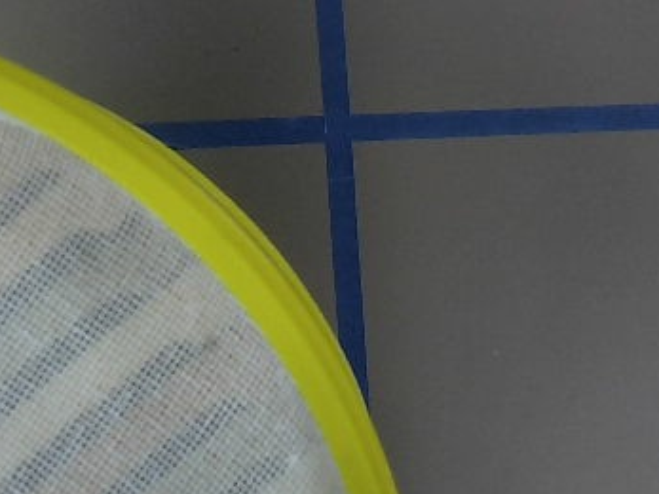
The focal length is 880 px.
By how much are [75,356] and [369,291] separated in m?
0.175

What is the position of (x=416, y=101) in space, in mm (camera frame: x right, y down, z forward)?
(33, -55, 335)

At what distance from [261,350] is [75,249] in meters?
0.039

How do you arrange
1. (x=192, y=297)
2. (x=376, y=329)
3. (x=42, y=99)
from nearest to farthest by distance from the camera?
(x=42, y=99), (x=192, y=297), (x=376, y=329)

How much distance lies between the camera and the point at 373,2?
0.335 m

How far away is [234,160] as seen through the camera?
328 millimetres

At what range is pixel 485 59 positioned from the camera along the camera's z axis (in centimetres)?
33.8

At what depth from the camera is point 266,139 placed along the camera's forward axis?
0.329 meters

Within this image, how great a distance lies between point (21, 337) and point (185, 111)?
0.571 feet

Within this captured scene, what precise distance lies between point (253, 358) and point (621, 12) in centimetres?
25.0

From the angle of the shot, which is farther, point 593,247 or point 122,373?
point 593,247

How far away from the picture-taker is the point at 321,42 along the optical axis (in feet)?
1.092

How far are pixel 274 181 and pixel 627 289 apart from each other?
0.467 feet

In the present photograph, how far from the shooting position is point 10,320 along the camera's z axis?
0.166 metres

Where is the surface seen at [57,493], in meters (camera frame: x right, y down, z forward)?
(-0.053, 0.048, 0.168)

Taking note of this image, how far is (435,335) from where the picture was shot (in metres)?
0.331

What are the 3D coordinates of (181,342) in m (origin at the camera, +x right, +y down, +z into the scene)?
(-0.028, 0.018, 0.163)

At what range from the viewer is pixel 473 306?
333mm

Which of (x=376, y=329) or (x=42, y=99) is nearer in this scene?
(x=42, y=99)

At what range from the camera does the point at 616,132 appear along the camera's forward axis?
13.45 inches

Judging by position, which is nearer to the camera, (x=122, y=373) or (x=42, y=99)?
(x=42, y=99)

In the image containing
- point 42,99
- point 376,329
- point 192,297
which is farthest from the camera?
point 376,329

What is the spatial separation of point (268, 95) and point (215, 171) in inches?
1.36
